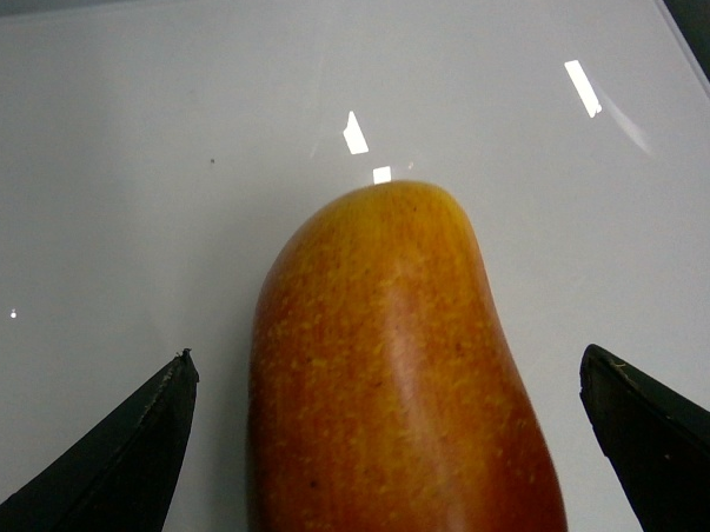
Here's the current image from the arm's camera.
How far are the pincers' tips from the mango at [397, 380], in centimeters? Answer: 2.2 cm
